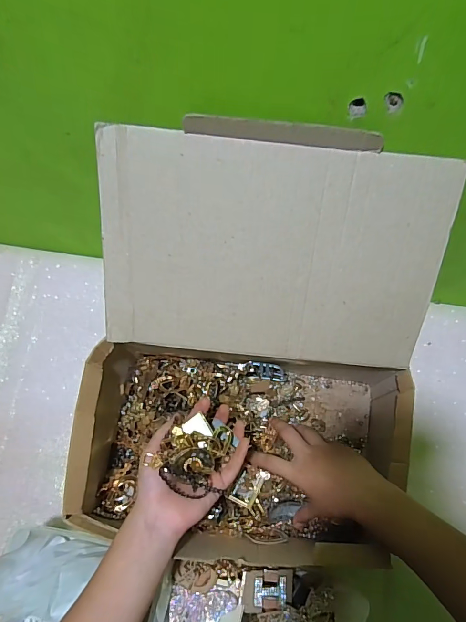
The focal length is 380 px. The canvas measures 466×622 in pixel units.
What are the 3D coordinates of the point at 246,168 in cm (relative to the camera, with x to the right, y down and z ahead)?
(1.3, -11.6, 36.1)

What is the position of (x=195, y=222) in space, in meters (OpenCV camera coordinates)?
(-0.034, -0.076, 0.377)

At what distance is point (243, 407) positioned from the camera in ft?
1.535

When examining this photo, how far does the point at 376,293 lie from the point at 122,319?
0.253 metres

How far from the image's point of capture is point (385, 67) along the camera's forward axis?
0.293m

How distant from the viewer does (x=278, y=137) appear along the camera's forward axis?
34.1 cm

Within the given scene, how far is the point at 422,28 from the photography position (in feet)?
0.891

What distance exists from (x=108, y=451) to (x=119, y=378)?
88mm

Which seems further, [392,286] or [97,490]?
[97,490]

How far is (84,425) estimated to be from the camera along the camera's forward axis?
0.375 meters

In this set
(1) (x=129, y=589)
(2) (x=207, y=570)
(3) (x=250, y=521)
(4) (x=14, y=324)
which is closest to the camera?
(1) (x=129, y=589)

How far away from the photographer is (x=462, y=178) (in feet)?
1.114

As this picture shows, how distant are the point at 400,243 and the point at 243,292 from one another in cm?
15.1

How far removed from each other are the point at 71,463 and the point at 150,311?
0.169 meters

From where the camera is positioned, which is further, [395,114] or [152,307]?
[152,307]

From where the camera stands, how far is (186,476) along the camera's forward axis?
0.332 meters

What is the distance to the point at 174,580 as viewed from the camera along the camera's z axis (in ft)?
1.153

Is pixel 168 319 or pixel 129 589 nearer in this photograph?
pixel 129 589

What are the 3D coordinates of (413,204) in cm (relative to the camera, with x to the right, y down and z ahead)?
(15.7, -8.7, 35.0)

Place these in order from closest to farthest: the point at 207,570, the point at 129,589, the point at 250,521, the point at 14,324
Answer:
the point at 129,589 < the point at 207,570 < the point at 250,521 < the point at 14,324

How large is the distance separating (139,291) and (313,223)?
179 millimetres

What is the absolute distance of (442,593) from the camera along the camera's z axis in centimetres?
25.4

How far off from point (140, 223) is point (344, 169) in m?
0.187
